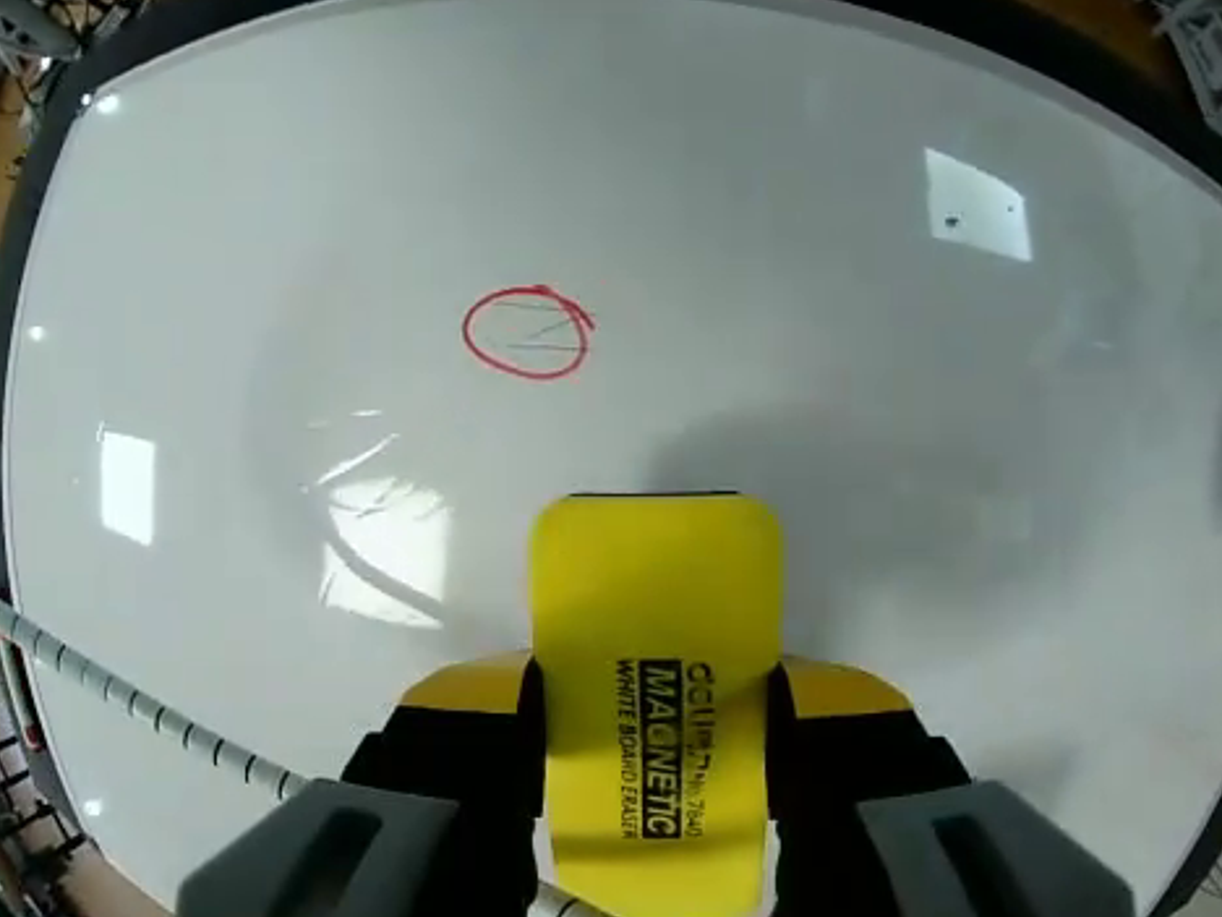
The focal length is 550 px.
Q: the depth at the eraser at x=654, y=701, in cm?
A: 9.4 cm.
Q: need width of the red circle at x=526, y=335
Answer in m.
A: 0.029 m.
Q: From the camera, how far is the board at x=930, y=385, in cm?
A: 16.7 cm.
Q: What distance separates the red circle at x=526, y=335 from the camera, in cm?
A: 16.6 cm.
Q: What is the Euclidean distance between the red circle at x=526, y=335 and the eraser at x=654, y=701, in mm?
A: 114 mm.
